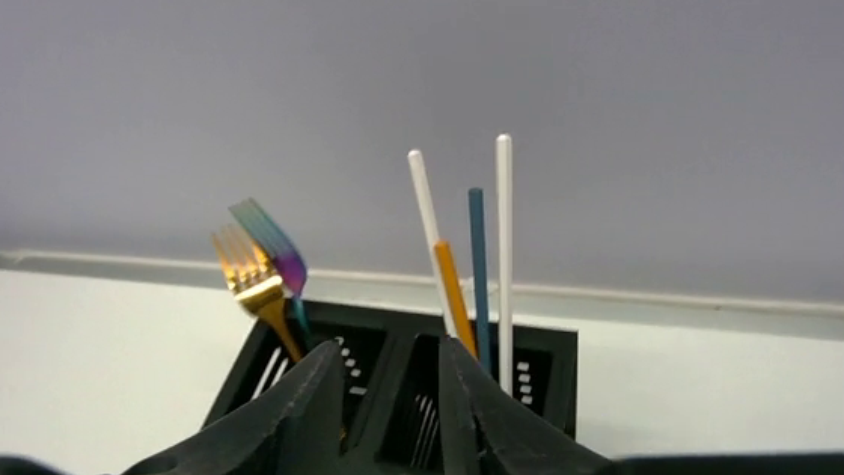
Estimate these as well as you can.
1. In a horizontally flipped copy of this photo, is the gold fork at 261,290 to the left or right of the orange stick at 449,294?
Right.
2. If the iridescent fork at 273,240 were nudged away from the picture's centre line, which way would it travel, right or left?
Left.
3. Looking through the camera, which side of the iridescent fork at 273,240 does the dark blue stick at 477,264 not sit on, left or right?
Left.
